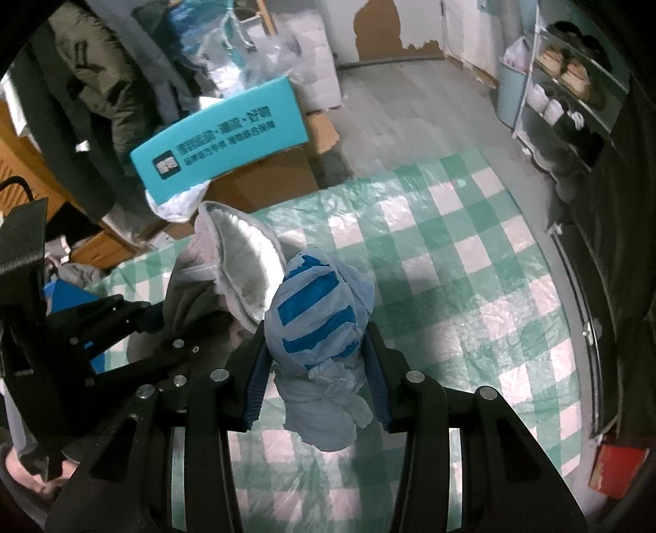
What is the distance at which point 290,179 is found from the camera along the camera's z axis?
21.36 inches

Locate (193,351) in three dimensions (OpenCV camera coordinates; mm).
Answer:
(-76, 52, 135)

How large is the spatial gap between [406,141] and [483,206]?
2.312 feet

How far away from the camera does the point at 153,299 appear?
29.8 cm

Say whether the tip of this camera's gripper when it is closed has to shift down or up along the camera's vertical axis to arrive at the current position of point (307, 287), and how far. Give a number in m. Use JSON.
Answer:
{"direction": "up", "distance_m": 0.029}

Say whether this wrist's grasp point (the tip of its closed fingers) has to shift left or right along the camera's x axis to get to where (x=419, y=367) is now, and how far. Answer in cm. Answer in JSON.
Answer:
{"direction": "right", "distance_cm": 9.2}

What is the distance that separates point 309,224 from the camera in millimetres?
278

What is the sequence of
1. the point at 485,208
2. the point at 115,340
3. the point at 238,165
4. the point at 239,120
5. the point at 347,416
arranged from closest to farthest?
1. the point at 347,416
2. the point at 115,340
3. the point at 485,208
4. the point at 239,120
5. the point at 238,165

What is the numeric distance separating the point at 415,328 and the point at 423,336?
11mm

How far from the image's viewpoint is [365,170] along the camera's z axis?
0.78 meters

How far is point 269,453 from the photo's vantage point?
0.651ft

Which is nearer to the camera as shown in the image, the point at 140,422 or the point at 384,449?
the point at 140,422

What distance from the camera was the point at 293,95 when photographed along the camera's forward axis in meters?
0.37

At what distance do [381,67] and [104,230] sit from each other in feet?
5.17

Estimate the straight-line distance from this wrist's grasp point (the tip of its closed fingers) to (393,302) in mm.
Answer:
128

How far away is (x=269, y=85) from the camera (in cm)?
34.8

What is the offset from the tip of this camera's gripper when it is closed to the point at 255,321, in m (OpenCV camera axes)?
(-0.037, -0.004, 0.012)

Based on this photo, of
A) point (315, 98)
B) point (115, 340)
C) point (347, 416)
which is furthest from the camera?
point (315, 98)

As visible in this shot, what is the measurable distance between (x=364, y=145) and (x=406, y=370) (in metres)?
0.90

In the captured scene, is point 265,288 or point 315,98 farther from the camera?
point 315,98

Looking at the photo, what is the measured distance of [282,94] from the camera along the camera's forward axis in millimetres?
363

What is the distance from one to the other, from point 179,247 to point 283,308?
277 millimetres

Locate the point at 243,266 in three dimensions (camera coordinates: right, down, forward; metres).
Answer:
(-0.046, 0.000, 0.151)

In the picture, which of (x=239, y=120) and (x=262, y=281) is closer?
(x=262, y=281)

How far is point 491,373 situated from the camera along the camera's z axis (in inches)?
6.96

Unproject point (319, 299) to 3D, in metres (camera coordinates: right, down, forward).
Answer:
(0.001, 0.012, 0.091)
